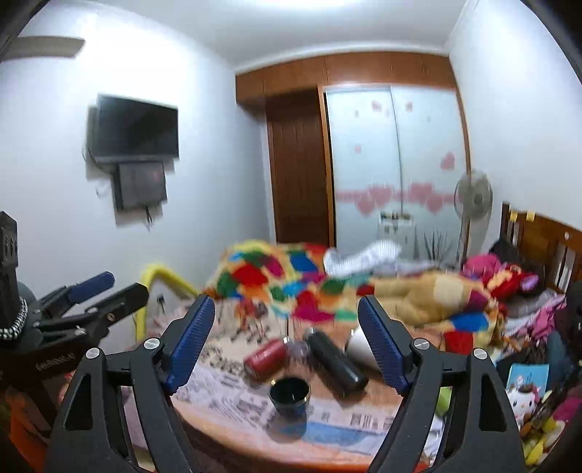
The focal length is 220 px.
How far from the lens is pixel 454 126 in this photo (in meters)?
1.549

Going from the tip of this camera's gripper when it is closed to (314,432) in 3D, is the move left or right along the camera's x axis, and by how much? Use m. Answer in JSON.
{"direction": "right", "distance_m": 0.055}

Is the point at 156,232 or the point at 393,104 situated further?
the point at 393,104

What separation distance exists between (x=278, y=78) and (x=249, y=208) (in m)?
1.618

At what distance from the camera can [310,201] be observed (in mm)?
2968

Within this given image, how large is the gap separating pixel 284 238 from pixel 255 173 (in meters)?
1.011

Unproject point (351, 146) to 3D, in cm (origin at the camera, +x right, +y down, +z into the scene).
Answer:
(67.7, -94.5, 204.9)

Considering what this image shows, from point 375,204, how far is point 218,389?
83.41 inches

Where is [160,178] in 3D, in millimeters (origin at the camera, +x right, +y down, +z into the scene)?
(-854, -432, 1345)

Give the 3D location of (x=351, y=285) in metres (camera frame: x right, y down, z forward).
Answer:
(0.296, 0.199, 0.951)

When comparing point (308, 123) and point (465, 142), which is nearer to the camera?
point (465, 142)

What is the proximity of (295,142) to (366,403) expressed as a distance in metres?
2.977

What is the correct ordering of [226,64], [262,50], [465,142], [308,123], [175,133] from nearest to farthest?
[175,133] → [465,142] → [262,50] → [226,64] → [308,123]

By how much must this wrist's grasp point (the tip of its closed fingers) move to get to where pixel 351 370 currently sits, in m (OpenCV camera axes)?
(0.133, 0.222, 0.253)

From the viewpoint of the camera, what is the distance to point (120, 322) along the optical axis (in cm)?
110.1

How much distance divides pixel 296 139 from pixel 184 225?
193.0 cm

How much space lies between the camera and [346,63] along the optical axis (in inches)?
68.88

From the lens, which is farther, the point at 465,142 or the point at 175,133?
the point at 465,142

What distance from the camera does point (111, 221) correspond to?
42.31 inches

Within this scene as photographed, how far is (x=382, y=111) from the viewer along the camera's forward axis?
1821 millimetres

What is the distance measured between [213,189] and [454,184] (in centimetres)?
240.0

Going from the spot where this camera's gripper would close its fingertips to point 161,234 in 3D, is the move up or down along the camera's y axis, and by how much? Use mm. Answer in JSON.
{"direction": "up", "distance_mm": 79}

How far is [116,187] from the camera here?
3.497 feet

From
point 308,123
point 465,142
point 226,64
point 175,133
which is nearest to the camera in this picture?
point 175,133

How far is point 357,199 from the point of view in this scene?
7.118 feet

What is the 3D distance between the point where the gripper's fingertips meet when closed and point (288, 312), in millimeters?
795

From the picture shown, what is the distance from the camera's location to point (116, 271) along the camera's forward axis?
111.1 cm
